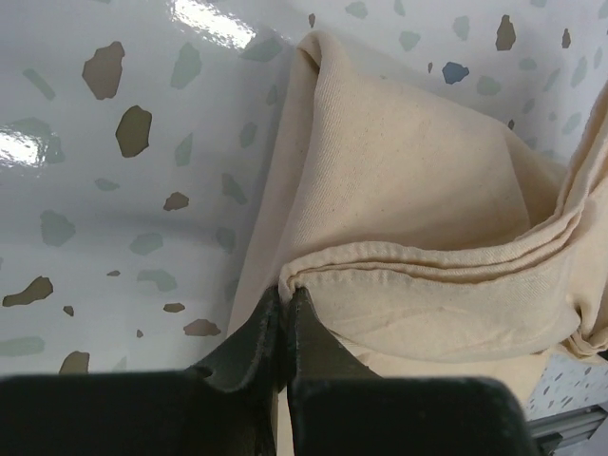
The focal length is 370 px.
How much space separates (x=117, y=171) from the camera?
0.484 ft

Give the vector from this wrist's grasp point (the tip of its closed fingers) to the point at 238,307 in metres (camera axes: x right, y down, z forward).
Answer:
(-0.028, 0.015, 0.042)

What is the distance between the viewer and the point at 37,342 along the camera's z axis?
16.3 centimetres

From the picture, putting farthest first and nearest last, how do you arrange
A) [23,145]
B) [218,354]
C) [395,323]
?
[395,323]
[23,145]
[218,354]

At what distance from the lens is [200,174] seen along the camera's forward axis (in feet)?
0.536

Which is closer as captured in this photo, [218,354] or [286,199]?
[218,354]

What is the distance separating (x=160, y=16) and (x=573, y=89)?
26.6 cm

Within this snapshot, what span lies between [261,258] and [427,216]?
0.264 ft

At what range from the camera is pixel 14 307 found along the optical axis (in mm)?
152

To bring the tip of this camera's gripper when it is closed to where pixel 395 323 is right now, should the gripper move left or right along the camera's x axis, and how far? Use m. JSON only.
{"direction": "right", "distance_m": 0.046}

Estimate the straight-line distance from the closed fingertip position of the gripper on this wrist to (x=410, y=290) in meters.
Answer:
0.052

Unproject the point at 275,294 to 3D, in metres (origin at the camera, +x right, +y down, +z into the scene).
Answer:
(-0.012, 0.023, 0.133)

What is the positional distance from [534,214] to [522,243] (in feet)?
0.175

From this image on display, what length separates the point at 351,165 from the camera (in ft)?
0.485

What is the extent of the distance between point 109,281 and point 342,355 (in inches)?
5.07

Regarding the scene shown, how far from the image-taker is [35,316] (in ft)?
0.518

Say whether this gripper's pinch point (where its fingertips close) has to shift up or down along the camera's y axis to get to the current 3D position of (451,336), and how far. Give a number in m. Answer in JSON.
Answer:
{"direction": "down", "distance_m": 0.026}

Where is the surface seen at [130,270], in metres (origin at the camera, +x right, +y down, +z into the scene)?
(-0.082, 0.018, 0.168)

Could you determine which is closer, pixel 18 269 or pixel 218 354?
pixel 218 354

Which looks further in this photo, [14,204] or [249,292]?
[249,292]

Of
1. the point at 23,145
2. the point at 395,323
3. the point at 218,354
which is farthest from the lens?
the point at 395,323

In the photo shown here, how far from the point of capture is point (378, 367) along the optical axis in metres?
0.214

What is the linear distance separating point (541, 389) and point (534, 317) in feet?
1.406

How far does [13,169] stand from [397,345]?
0.171 m

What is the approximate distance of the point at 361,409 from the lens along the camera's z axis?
32mm

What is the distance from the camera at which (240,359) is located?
79mm

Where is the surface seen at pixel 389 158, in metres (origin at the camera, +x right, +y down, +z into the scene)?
(0.034, -0.031, 0.156)
